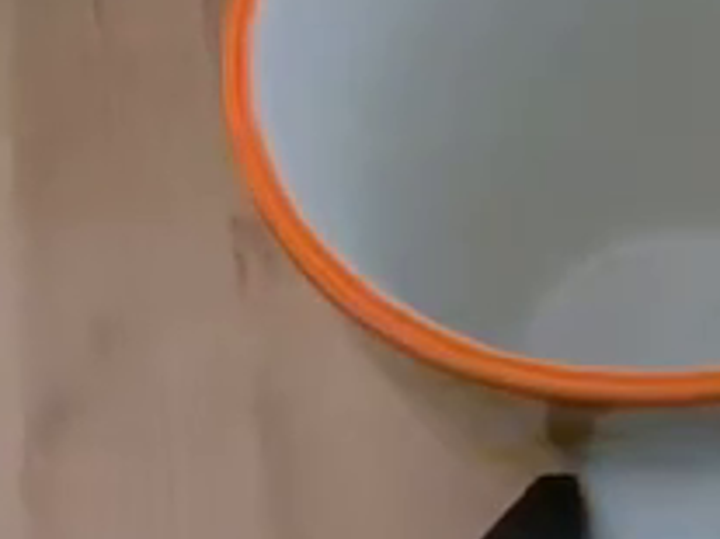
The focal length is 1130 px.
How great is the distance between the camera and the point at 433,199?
14.0 cm

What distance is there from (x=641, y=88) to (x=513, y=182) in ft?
0.068

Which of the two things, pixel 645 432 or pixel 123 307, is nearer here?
pixel 645 432

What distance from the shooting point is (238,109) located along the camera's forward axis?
0.366 feet

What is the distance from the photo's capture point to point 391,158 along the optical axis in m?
0.133

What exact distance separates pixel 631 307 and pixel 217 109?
0.448 ft

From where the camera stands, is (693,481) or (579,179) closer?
(693,481)

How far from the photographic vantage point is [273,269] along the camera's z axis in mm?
237

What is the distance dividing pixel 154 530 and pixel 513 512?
0.448 ft

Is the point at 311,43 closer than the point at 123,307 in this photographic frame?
Yes

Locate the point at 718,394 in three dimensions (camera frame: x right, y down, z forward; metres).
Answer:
(0.030, 0.010, 0.089)

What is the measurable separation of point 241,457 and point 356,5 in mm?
114

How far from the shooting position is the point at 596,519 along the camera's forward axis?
0.092 m

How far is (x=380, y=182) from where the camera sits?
0.132m

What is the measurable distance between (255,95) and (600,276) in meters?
0.062

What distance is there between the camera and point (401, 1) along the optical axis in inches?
5.14

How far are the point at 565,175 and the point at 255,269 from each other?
0.334ft

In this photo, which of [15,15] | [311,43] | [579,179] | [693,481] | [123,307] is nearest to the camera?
[693,481]

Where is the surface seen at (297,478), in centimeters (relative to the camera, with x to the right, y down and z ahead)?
(-1.1, 3.9, 21.3)

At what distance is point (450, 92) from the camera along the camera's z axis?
13.7cm

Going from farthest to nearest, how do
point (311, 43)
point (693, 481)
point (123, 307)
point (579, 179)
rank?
point (123, 307), point (579, 179), point (311, 43), point (693, 481)

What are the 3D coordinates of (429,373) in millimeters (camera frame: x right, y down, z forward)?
(6, 9, 98)

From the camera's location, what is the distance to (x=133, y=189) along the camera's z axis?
0.845ft
